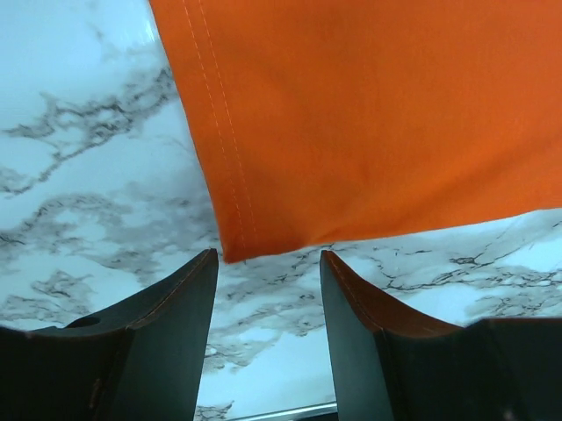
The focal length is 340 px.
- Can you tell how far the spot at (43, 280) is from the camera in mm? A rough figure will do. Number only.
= 191
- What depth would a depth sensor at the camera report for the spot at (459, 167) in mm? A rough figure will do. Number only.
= 160
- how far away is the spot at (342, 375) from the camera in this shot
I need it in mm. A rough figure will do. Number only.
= 97
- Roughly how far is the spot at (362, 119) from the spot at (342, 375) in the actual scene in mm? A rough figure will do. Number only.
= 104
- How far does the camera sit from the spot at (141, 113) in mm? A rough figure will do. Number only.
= 150
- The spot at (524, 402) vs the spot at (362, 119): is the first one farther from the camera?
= no
